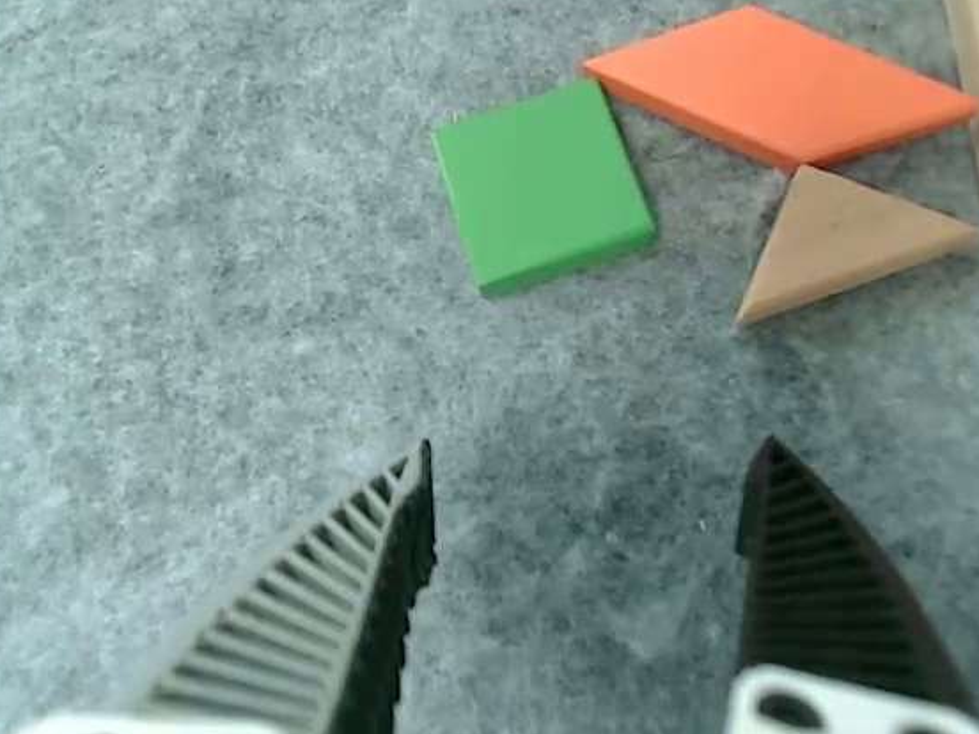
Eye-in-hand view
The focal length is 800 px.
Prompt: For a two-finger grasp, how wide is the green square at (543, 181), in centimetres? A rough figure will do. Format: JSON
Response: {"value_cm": 3}

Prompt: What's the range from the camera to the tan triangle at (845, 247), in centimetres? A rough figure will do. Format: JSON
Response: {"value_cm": 14}

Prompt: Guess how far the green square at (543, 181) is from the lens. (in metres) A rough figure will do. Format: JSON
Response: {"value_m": 0.14}

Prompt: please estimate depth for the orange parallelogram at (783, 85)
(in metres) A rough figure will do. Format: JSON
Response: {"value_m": 0.15}

